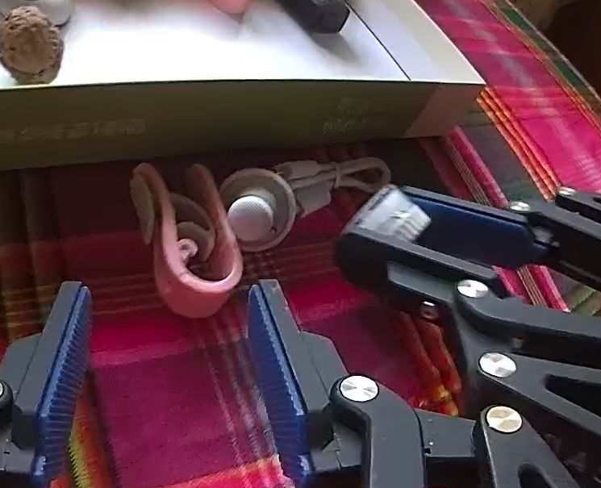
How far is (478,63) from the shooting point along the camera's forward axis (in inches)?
12.32

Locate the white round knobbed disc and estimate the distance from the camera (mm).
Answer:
(253, 213), 142 mm

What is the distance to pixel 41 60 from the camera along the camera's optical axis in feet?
0.461

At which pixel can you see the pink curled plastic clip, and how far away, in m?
[189,257], 0.135 m

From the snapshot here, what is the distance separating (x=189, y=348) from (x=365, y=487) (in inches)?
3.20

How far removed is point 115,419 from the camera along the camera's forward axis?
0.117 m

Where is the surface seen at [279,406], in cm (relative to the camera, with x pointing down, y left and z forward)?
(3.1, 0.3, 9.2)

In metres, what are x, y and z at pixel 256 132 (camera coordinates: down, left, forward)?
(-0.039, 0.015, 0.171)

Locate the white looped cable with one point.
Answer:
(338, 177)

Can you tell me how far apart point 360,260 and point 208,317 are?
4.8cm

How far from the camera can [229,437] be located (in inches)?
5.01

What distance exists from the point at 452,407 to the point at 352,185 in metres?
0.090

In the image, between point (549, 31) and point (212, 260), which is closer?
point (212, 260)

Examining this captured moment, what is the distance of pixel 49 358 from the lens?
83 mm

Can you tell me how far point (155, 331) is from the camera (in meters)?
0.134

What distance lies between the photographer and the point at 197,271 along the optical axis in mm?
137

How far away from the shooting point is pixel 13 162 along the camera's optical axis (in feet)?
0.431

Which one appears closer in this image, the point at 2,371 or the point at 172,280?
the point at 2,371

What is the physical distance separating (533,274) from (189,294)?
0.164m

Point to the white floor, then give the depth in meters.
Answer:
[168,42], 0.199 meters

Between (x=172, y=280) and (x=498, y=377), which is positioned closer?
(x=498, y=377)
